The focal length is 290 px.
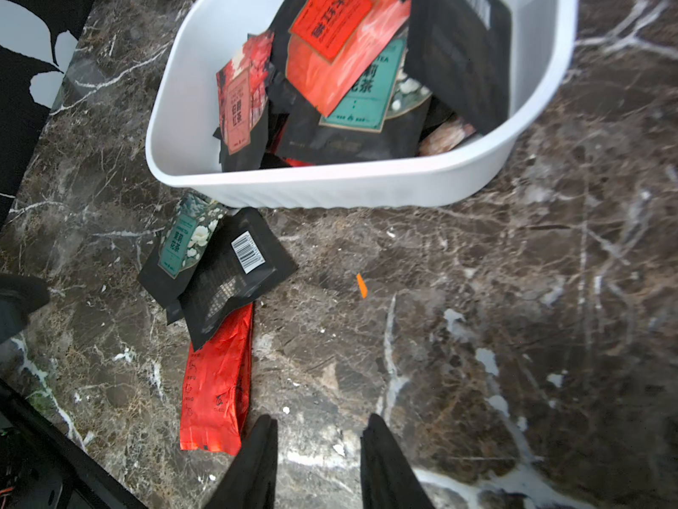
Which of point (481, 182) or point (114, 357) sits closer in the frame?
point (481, 182)

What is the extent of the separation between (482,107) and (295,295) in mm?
149

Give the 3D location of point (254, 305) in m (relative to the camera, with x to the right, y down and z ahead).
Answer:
(-0.064, 0.036, 0.209)

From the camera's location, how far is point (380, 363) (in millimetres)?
168

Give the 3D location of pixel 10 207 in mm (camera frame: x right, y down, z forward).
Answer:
(-552, -74, 431)

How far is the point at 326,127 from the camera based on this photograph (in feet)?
0.538

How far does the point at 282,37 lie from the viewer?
0.599 ft

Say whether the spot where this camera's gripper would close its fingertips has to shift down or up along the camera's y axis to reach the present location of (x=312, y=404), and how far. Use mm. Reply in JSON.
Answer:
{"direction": "down", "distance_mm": 35}

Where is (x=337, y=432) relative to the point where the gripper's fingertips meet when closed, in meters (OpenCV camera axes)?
(0.007, 0.045, 0.073)

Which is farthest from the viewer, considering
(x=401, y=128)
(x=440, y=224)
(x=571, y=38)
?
(x=440, y=224)

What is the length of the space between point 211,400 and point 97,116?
0.417 meters

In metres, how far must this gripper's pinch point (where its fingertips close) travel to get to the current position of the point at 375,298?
0.095

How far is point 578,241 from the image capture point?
15.3 centimetres

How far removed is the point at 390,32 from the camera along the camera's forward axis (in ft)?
0.513

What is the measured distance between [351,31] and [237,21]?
0.441 feet

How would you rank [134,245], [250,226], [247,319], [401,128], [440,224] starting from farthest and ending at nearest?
1. [134,245]
2. [250,226]
3. [247,319]
4. [440,224]
5. [401,128]

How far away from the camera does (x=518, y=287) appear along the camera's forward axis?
0.512ft

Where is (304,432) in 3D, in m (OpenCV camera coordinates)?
(-0.022, 0.102, 0.172)

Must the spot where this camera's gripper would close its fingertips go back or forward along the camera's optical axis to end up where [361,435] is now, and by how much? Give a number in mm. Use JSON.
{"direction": "forward", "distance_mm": 68}

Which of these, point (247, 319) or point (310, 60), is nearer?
point (310, 60)

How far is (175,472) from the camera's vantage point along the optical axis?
7.70 inches

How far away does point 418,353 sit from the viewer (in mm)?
163

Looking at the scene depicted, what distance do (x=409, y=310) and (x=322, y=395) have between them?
2.83 inches

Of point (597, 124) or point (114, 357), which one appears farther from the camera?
point (114, 357)

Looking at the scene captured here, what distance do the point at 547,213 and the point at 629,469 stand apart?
0.109m

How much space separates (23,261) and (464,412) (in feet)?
1.756

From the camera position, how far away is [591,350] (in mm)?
140
